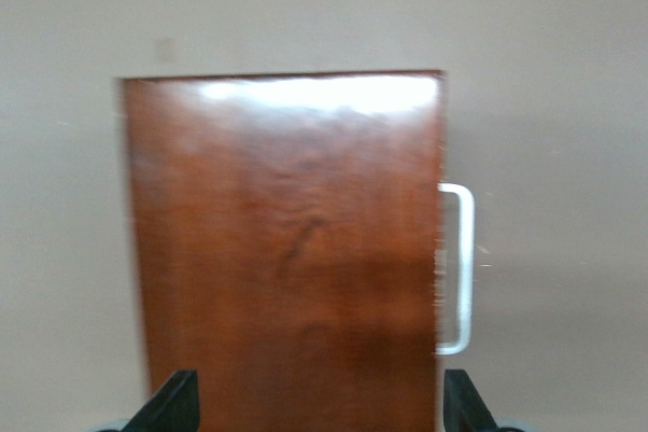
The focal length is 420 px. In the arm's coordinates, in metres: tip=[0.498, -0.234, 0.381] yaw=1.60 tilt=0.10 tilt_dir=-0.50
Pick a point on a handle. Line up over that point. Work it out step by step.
Handle: at (465, 198)
Where the gripper would land: (346, 263)
Error right in the image ≈ 0.142 m
Error up in the image ≈ 0.028 m
Image right, in the arm's axes = (cos(yaw), sin(yaw)) = (cos(1.60), sin(1.60)) = (-0.029, 1.000)
Image up, in the arm's axes = (-sin(yaw), cos(yaw)) = (-1.000, -0.029)
Move = error right × image right + error up × image up = 0.142 × (-0.029, 1.000) + 0.028 × (-1.000, -0.029) = (-0.032, 0.141) m
New position = tip + move = (0.498, -0.234) + (-0.032, 0.141) = (0.466, -0.093) m
Length of the move = √((-0.032)² + 0.141²) = 0.145 m
Lined up before moving (within 0.02 m)? 0.145 ≥ 0.02, so no
